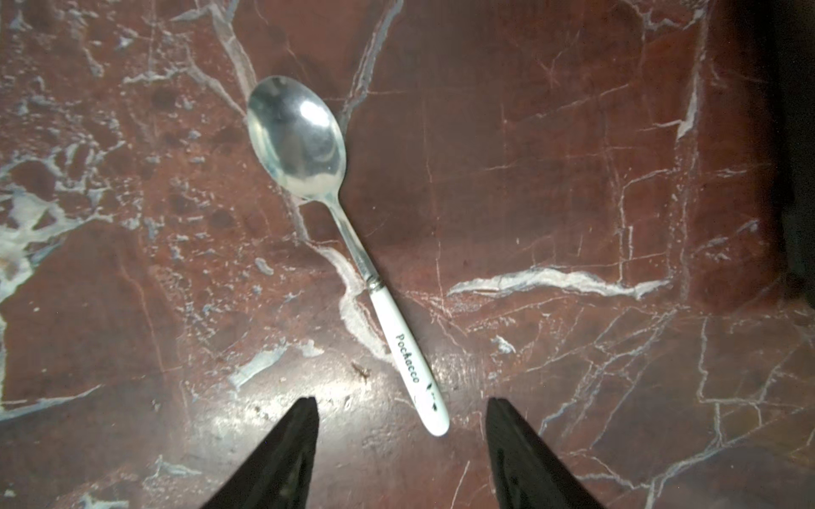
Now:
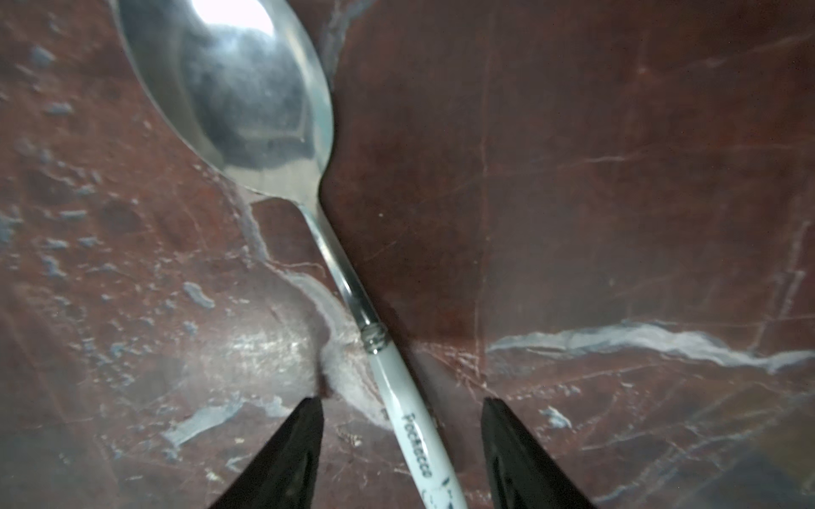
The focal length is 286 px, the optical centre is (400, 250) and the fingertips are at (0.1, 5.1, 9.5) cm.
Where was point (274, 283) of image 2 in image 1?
[310, 255]
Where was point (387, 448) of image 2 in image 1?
[388, 378]
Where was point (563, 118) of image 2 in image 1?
[468, 147]
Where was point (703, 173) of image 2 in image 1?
[553, 171]
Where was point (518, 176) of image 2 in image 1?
[449, 180]
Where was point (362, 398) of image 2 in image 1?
[368, 337]
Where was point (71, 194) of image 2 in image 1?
[196, 207]
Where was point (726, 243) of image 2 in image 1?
[579, 211]
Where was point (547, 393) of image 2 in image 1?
[493, 325]
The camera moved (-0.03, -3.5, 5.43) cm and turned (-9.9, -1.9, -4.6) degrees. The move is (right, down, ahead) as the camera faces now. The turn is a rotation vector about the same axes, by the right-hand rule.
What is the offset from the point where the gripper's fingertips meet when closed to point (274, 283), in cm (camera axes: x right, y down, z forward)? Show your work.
Same point in image 1: (310, 255)
Lens distortion: small
Without the rotation = (310, 255) rotated by (9.9, 1.9, 4.6) degrees = (321, 199)
Parallax in y = 199 - 283 = -84 px
Pixels from centre = 199 - 250 = -51 px
Depth = (focal length · move down - pixels from centre · move ahead) / parallax = (286 · (-3.5) - (-51) · 5.43) / (-84) = (-1001 - (-276.93)) / (-84) = -724.07 / (-84) = 8.6 cm
Right of the camera = (x - centre x) · depth / focal length = (274 - 400) · 8.6 / 286 = -3.8 cm
Down from the camera = (y - centre y) · depth / focal length = (283 - 250) · 8.6 / 286 = 1.0 cm
From the fingertips = (right, down, depth) - fingertips = (-3.8, 1.0, 8.6) - (0.1, 5.1, 9.5) = (-3.9, -4.1, -0.9) cm
If I closed now, would that point be between the fingertips? no
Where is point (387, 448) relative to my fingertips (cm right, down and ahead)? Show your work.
Same point in image 1: (388, 378)
Lens distortion: small
Without the rotation = (388, 378) rotated by (9.9, 1.9, 4.6) degrees = (390, 321)
Parallax in y = 321 - 448 = -127 px
Pixels from centre = 321 - 250 = 71 px
Depth = (focal length · move down - pixels from centre · move ahead) / parallax = (286 · (-3.5) - 71 · 5.43) / (-127) = (-1001 - 385.53) / (-127) = -1386.53 / (-127) = 10.9 cm
Right of the camera ≈ -0.5 cm
Down from the camera ≈ 7.0 cm
From the fingertips = (right, down, depth) - fingertips = (-0.5, 7.0, 10.9) - (0.1, 5.1, 9.5) = (-0.6, 1.9, 1.4) cm
If I closed now, would that point be between the fingertips? no
